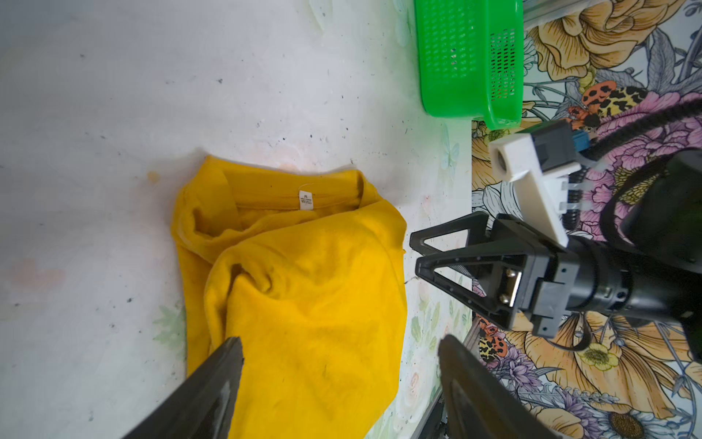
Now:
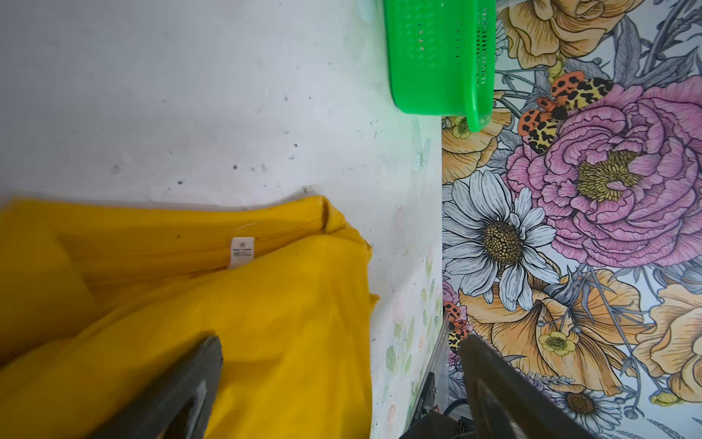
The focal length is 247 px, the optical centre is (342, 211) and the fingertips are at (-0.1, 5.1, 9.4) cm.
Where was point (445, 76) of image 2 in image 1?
[465, 84]
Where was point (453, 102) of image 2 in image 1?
[472, 107]
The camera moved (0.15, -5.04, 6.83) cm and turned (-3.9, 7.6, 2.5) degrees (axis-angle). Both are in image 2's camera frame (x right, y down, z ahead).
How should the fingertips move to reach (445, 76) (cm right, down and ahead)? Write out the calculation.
In image 1: (465, 84)
Lens distortion: small, but non-square pixels can throw off triangulation
Estimated depth ≈ 25.8 cm
Right of the camera ≈ 10.8 cm
Down from the camera ≈ -13.2 cm
From the fingertips = (right, down, depth) - fingertips = (10.8, -13.2, 25.8) - (-0.1, 5.1, 9.4) = (10.9, -18.3, 16.4) cm
If I closed now, would that point be between the fingertips? no
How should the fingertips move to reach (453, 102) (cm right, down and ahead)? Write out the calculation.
In image 1: (472, 107)
Lens distortion: small
With the camera's turn undone = (472, 107) rotated by (3.9, -7.6, -2.5) degrees = (431, 88)
Parallax in x = 431 - 453 = -22 px
Pixels from centre = 431 - 342 = 89 px
Depth = (focal length × move right - pixels from centre × move ahead) / parallax = (247 × 0.15 - 89 × 6.83) / (-22) = (37.05 - 607.87) / (-22) = -570.82 / (-22) = 25.9 cm
Right of the camera ≈ 11.7 cm
Down from the camera ≈ -10.7 cm
From the fingertips = (right, down, depth) - fingertips = (11.7, -10.7, 25.9) - (-0.1, 5.1, 9.4) = (11.8, -15.8, 16.5) cm
If I closed now, would that point be between the fingertips? no
